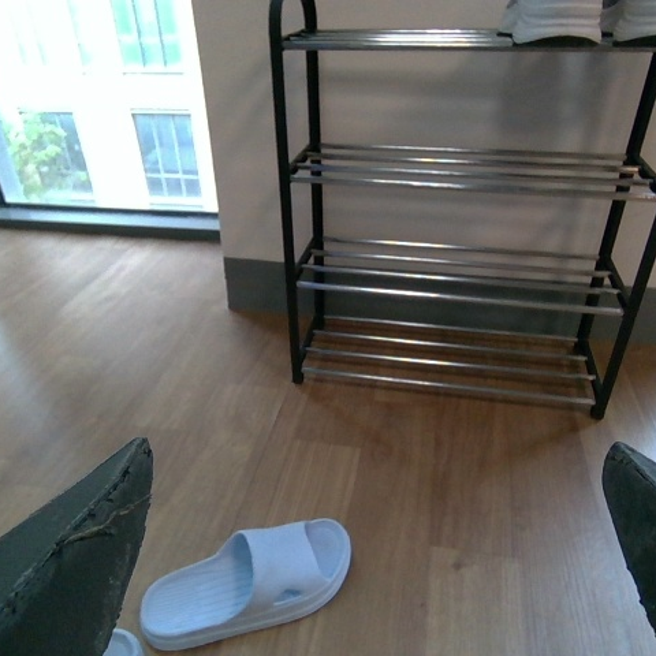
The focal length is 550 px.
Not the length, the width: how wide is the pale blue moulded slide sandal at pixel x=271, y=577 (cm)? Digits only.
Answer:
10.6
How long is the pale blue moulded slide sandal at pixel x=271, y=577, as best you can tell (cm)? Digits only.
Answer:
24.5
Which is farther out, the pale blue moulded slide sandal at pixel x=271, y=577 or the rack?
Answer:
rack
What is the distance between the pale blue moulded slide sandal at pixel x=271, y=577 and the rack at pixel x=532, y=365, measured point to point (cm)? Digits only.
Answer:
63.0
